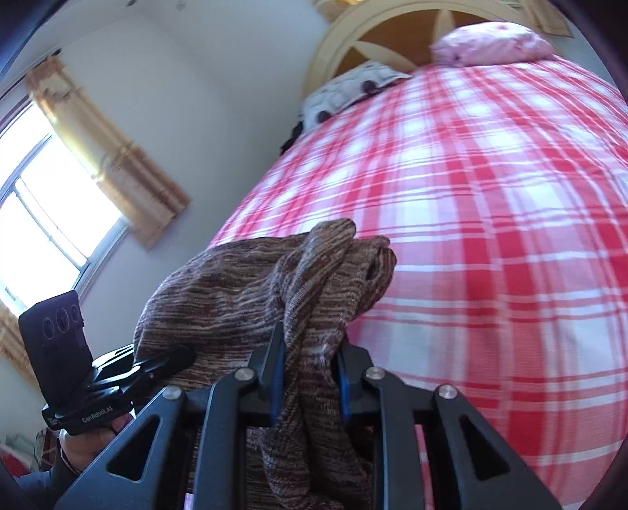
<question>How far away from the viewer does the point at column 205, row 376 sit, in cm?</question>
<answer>14.1</answer>
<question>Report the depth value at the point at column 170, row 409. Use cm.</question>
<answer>5.7</answer>
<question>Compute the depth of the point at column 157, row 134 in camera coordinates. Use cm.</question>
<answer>119.6</answer>
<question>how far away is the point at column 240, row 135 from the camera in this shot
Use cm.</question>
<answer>167.0</answer>
